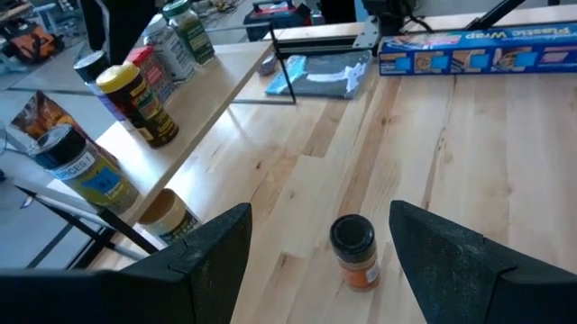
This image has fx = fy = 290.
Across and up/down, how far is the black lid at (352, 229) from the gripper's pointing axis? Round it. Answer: You'd move 5 cm right and 11 cm down.
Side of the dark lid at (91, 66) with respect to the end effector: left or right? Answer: Left!
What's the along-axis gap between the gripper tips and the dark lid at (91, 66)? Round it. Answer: 30 cm in the pointing direction.
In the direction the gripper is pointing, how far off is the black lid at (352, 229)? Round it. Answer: 16 cm.
